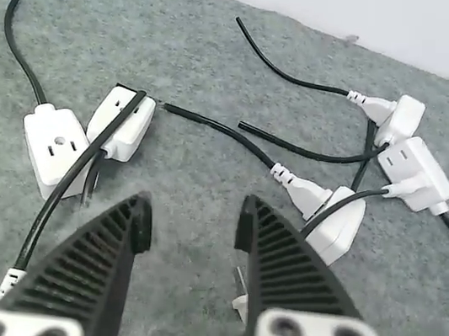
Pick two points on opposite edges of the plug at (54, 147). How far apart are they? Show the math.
True span ≈ 3.1 cm
Edges: (29, 155), (86, 139)
Apparent span = sqrt((86 - 29)^2 + (155 - 139)^2) = 59 px
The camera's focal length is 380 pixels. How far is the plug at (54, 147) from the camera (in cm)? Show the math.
Depth = focal length * true span / apparent span = 380 * 3.1 / 59 = 20.0 cm
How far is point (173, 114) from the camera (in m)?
0.276
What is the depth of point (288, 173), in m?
0.251
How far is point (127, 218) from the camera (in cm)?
11.6
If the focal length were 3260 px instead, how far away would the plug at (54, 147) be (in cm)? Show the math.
Depth = focal length * true span / apparent span = 3260 * 3.1 / 59 = 171.3 cm
